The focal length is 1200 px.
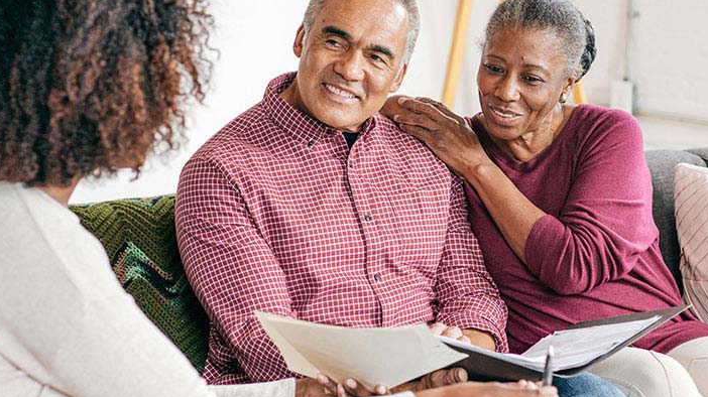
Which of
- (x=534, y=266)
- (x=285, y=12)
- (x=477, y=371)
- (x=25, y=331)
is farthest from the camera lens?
(x=285, y=12)

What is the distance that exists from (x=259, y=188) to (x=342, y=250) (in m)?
0.18

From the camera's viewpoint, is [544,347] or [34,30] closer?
[34,30]

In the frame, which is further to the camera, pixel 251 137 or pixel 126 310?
pixel 251 137

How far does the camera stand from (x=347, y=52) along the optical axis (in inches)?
84.5

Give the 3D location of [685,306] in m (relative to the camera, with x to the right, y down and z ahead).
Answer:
(0.53, 0.18, 1.92)

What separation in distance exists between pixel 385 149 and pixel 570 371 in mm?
655

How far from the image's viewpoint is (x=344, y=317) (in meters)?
2.07

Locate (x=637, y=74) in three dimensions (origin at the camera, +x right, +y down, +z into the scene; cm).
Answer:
(123, -54, 516)

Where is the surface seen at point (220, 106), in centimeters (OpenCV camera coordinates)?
(-46, -32, 414)

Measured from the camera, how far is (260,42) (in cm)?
424

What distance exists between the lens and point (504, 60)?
7.66 ft

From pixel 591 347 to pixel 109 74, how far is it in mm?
894

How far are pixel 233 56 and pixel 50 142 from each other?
9.73ft

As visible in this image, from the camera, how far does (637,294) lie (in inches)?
92.6

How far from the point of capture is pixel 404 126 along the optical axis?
234 centimetres

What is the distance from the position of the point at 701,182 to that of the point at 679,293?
28 centimetres

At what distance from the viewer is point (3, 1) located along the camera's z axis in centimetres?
125

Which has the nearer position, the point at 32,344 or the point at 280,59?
the point at 32,344

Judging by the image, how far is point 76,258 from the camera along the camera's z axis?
4.01 feet

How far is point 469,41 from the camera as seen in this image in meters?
5.09

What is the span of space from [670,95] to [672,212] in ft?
8.08

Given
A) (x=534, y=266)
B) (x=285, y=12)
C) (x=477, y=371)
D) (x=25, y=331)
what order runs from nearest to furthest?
1. (x=25, y=331)
2. (x=477, y=371)
3. (x=534, y=266)
4. (x=285, y=12)
